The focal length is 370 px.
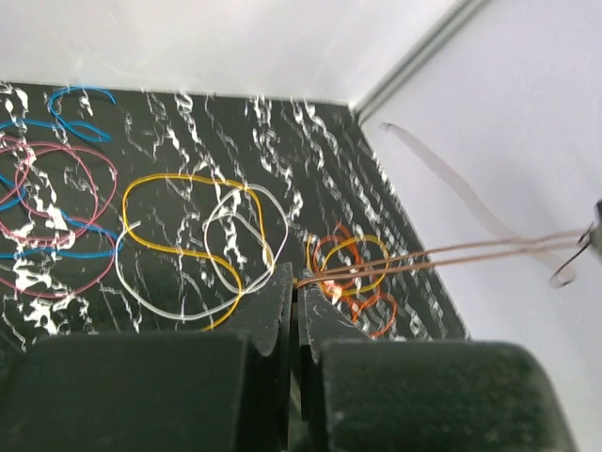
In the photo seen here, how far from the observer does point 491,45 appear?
2.009 ft

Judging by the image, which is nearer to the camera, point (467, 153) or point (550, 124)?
point (550, 124)

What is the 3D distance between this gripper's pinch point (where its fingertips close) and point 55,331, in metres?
0.307

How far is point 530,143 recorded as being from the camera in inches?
23.48

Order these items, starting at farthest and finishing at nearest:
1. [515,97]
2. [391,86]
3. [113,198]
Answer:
[391,86]
[515,97]
[113,198]

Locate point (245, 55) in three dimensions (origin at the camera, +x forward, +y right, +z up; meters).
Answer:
(0.537, -0.083, 0.256)

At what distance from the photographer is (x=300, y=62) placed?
60.4 centimetres

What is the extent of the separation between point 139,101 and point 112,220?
190mm

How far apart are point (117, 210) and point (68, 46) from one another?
19.1 centimetres

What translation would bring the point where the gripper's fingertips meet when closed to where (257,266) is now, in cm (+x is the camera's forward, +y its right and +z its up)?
(34.1, -5.8, -2.9)

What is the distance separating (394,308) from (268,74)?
0.433m

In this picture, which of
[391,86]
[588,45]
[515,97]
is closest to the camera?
[588,45]

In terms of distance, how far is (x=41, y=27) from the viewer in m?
0.378

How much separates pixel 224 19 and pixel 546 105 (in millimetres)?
501

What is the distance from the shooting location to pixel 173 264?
42.9 centimetres

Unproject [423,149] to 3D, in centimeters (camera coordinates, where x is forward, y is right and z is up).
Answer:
(73.5, 24.4, 16.1)

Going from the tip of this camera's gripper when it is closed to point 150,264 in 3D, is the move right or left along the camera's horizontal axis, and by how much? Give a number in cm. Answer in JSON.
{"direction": "left", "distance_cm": 17.1}

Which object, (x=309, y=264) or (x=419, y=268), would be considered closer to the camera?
(x=309, y=264)

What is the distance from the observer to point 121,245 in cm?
40.6

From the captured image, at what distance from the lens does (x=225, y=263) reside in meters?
0.467

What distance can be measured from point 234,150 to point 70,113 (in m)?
0.215

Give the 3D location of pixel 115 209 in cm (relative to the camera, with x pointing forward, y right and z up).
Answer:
(41.9, -21.5, 2.3)

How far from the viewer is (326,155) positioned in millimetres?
673

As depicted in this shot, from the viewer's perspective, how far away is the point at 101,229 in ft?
1.315

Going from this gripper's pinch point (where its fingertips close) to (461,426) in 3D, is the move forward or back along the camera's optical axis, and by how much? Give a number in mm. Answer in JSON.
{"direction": "back", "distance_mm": 117}

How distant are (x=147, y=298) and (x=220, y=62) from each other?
347mm

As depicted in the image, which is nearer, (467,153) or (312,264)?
(312,264)
